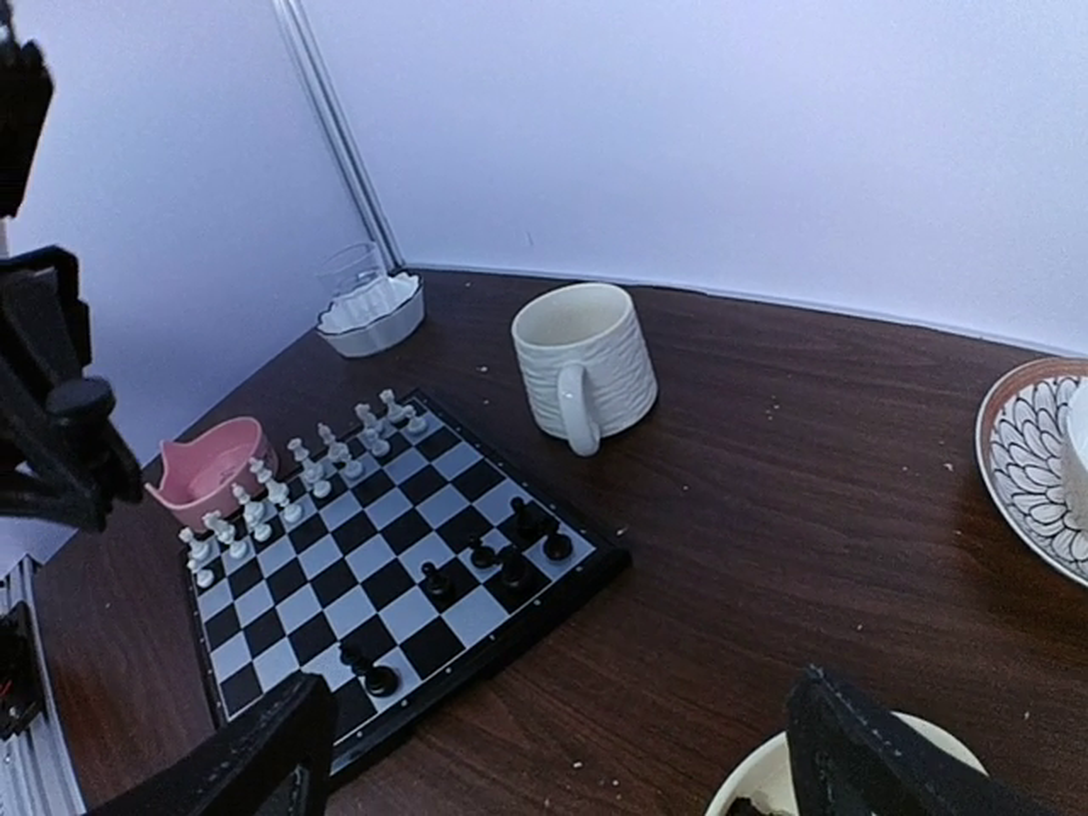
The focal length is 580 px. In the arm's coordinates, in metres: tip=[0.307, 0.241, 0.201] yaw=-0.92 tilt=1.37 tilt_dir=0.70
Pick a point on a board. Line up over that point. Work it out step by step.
Board: pixel (334, 578)
Going straight down, the gripper lands: below the picture
Gap right in the picture ≈ -0.205 m
Gap up in the picture ≈ 0.185 m
Picture right, in the arm's axes = (cos(yaw), sin(yaw)) = (cos(-0.92), sin(-0.92)) = (0.606, -0.796)
Picture up, in the arm's axes = (-sin(yaw), cos(yaw)) = (0.796, 0.606)
Move = gap right × picture right + gap up × picture up = -0.205 × (0.606, -0.796) + 0.185 × (0.796, 0.606) = (0.023, 0.275) m
Goal = tip + move = (0.307, 0.241) + (0.023, 0.275) = (0.330, 0.516) m
Length of the move = √(0.023² + 0.275²) = 0.276 m
Lined up before moving (within 0.02 m)? 0.276 ≥ 0.02, so no
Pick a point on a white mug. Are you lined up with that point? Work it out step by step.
White mug: pixel (583, 357)
Going straight down, the gripper lands: below the picture
Gap right in the picture ≈ -0.009 m
Gap up in the picture ≈ 0.291 m
Picture right, in the arm's axes = (cos(yaw), sin(yaw)) = (cos(-0.92), sin(-0.92)) = (0.606, -0.796)
Picture up, in the arm's axes = (-sin(yaw), cos(yaw)) = (0.796, 0.606)
Move = gap right × picture right + gap up × picture up = -0.009 × (0.606, -0.796) + 0.291 × (0.796, 0.606) = (0.226, 0.184) m
Goal = tip + move = (0.307, 0.241) + (0.226, 0.184) = (0.533, 0.425) m
Length of the move = √(0.226² + 0.184²) = 0.291 m
Lined up (within 0.02 m)? 0.291 ≥ 0.02, so no
